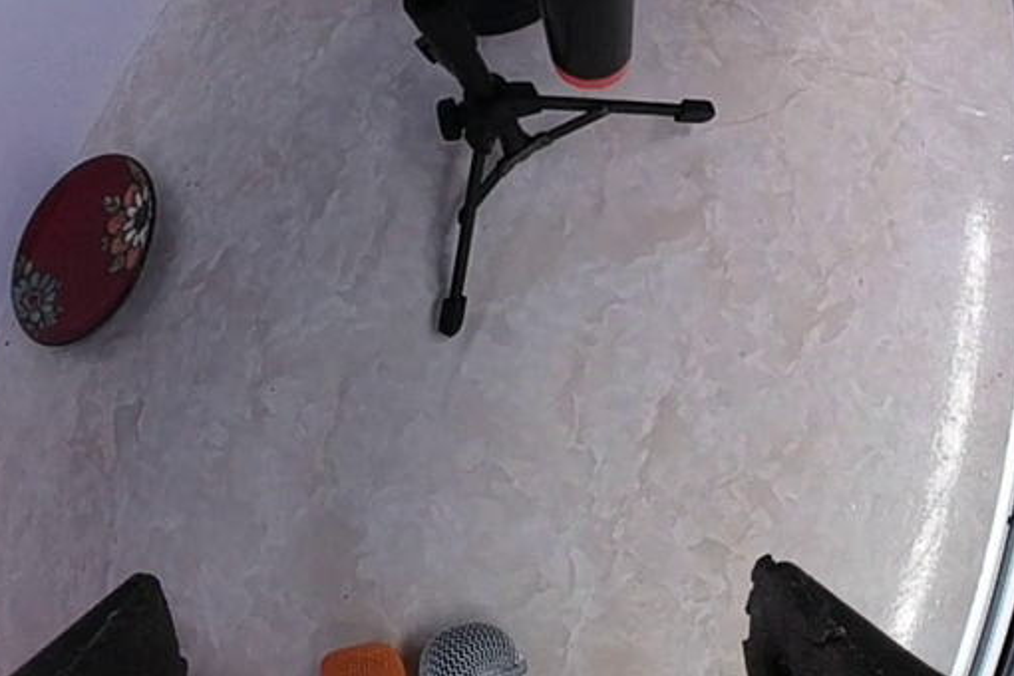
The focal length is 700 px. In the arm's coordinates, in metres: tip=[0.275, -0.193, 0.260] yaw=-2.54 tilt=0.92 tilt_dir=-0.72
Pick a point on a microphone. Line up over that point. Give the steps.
Microphone: at (474, 667)
Going straight down, the gripper lands at: (621, 574)
Gap right in the image ≈ -0.063 m
Gap up in the image ≈ -0.038 m
Image right, in the arm's axes = (cos(yaw), sin(yaw)) = (cos(-2.54), sin(-2.54)) = (-0.824, -0.566)
Image up, in the arm's axes = (-sin(yaw), cos(yaw)) = (0.566, -0.824)
Move = gap right × image right + gap up × image up = -0.063 × (-0.824, -0.566) + (-0.038) × (0.566, -0.824) = (0.030, 0.067) m
New position = tip + move = (0.275, -0.193) + (0.030, 0.067) = (0.305, -0.126) m
Length of the move = √(0.030² + 0.067²) = 0.073 m
Lined up to begin with (within 0.02 m)? 0.073 ≥ 0.02, so no
